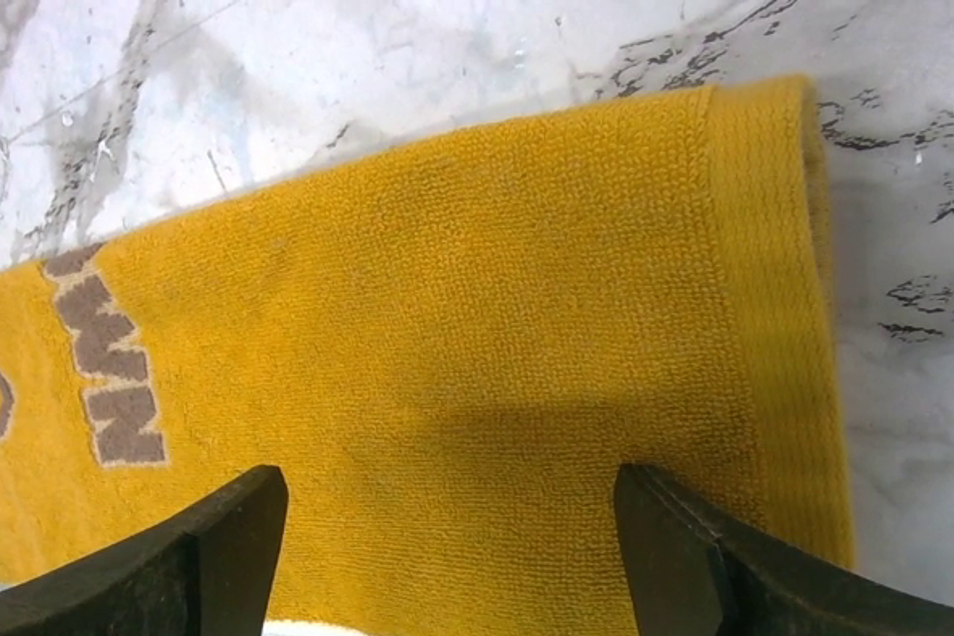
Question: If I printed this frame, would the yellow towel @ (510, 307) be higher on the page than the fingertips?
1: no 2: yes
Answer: 2

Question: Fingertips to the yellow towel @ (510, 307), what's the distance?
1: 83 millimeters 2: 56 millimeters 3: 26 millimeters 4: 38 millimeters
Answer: 4

